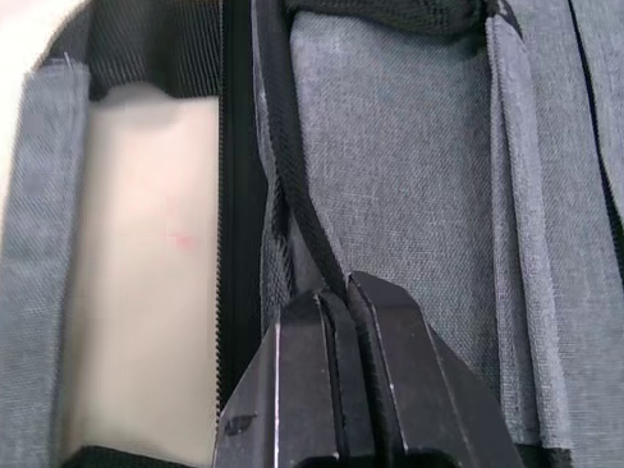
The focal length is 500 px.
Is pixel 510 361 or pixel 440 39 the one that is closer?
pixel 510 361

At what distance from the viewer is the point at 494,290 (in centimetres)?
10.7

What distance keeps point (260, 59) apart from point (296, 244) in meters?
0.047

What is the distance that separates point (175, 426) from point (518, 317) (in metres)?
0.074

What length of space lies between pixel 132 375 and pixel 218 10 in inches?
3.87

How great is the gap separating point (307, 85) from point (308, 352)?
7.3 cm

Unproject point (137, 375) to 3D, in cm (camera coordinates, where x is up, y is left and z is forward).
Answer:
(-3.1, 3.8, 10.7)

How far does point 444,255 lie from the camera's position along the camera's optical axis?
11.0cm

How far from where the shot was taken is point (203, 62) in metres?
0.139

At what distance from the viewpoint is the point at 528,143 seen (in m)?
0.118

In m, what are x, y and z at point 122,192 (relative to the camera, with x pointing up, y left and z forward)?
(0.010, 0.047, 0.122)

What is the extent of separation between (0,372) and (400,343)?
7.8 centimetres

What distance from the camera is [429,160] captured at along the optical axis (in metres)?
0.119

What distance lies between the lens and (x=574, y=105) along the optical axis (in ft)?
0.443

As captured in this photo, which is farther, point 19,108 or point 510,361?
point 19,108

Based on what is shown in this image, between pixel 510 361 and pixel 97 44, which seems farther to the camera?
pixel 97 44

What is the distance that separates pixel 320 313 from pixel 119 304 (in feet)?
0.187

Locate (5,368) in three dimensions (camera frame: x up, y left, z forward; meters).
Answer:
(-0.026, 0.060, 0.095)

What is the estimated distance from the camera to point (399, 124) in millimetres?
121

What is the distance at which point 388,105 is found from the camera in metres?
0.122

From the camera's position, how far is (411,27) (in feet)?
0.425
